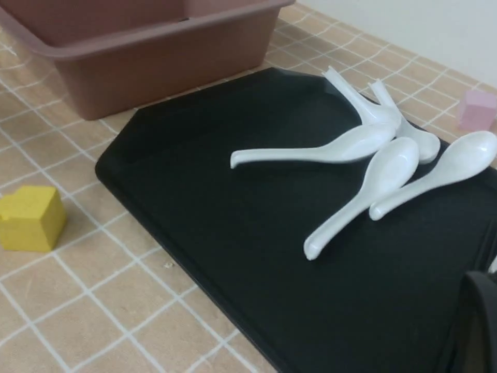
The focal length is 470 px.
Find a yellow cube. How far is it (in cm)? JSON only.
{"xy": [28, 217], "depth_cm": 32.3}
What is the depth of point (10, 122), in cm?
45.0
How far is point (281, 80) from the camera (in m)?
0.529
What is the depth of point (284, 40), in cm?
64.0
